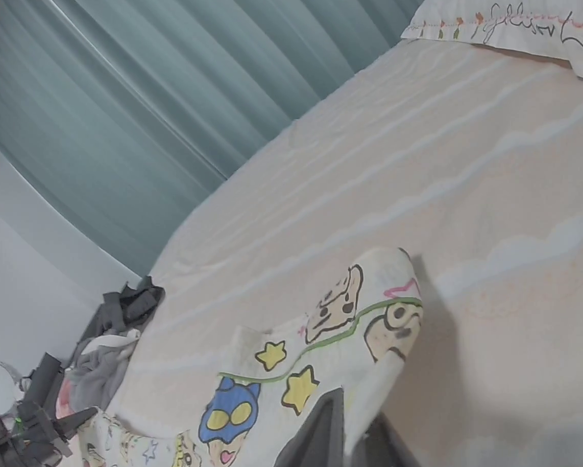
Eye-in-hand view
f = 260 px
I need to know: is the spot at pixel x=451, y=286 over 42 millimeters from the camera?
Yes
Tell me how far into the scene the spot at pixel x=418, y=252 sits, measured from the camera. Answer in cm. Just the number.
13.3
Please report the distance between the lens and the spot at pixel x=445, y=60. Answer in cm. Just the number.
30.6
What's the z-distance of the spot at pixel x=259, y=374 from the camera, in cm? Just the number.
14.2
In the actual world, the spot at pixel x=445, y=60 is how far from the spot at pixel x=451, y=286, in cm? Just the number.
37.4
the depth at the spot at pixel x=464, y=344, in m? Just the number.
0.083
